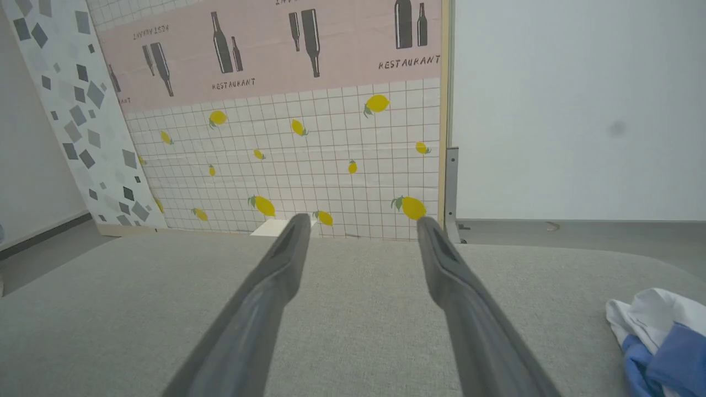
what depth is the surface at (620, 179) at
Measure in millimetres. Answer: 912
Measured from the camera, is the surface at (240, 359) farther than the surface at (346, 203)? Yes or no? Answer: no
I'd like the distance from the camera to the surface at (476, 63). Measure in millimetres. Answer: 895
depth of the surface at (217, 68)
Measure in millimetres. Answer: 926
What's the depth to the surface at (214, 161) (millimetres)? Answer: 1083
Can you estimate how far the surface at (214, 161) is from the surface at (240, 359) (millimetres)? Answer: 1170
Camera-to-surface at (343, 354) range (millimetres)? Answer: 256
